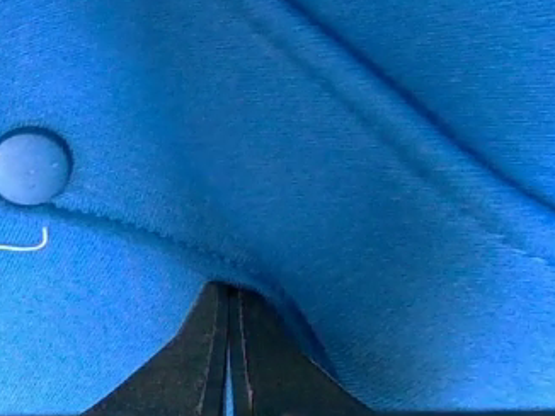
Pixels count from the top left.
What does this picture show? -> A close-up of blue fabric with seams and a round blue button-like fastener, with dark gripper fingertips reaching in from the bottom.
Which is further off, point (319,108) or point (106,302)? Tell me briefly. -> For point (319,108) versus point (106,302), the deeper object is point (106,302).
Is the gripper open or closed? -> It looks closed or nearly closed, with only a thin gap between its fingers.
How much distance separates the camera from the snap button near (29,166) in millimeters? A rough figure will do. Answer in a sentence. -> In this image, the depth of the snap button near (29,166) is roughly 126 mm.
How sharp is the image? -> It is somewhat soft and grainy, though the fabric's weave can still be made out.
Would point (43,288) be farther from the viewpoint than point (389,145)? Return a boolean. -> True
